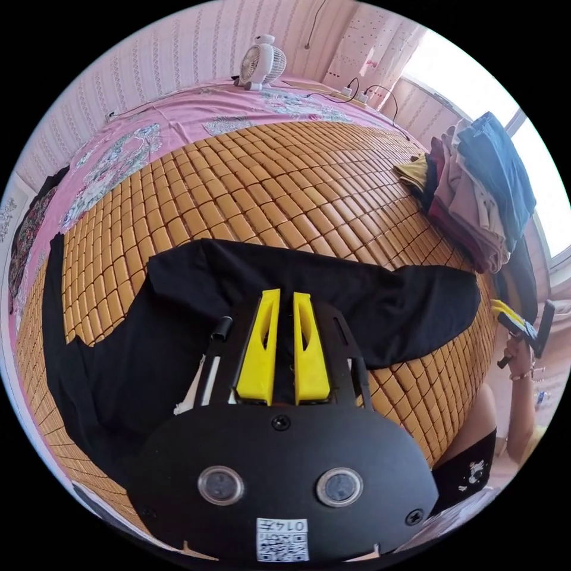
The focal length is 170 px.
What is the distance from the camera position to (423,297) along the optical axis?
0.648 ft

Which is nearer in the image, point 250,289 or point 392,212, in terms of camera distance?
point 250,289

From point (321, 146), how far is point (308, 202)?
0.620 ft

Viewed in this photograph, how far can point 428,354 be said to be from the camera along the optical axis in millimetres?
181

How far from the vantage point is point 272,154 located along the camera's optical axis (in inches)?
9.02

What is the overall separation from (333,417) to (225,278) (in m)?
0.156

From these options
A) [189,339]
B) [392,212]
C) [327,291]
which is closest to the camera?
[189,339]

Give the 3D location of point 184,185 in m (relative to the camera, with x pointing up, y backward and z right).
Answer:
(0.155, -0.188, -0.151)

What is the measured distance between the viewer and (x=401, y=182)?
0.915 feet

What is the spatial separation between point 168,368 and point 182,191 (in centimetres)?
22.7

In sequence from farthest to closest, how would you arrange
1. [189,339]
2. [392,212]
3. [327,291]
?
[392,212] > [327,291] > [189,339]

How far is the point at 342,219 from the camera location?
21.2 centimetres

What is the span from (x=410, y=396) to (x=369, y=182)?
357 mm

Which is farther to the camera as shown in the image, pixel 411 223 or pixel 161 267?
pixel 411 223

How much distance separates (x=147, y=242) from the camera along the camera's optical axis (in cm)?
16.1

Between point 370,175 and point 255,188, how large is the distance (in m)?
0.230

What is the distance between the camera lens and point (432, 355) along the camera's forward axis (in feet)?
0.596

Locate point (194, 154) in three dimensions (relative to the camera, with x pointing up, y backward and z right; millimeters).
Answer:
(244, -208, -165)

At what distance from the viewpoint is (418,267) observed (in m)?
0.213

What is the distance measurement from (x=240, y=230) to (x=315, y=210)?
10.3 cm

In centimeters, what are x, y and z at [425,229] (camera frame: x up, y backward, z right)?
(12.2, -24.9, 27.3)

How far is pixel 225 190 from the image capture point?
0.194m

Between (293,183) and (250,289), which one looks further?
(293,183)
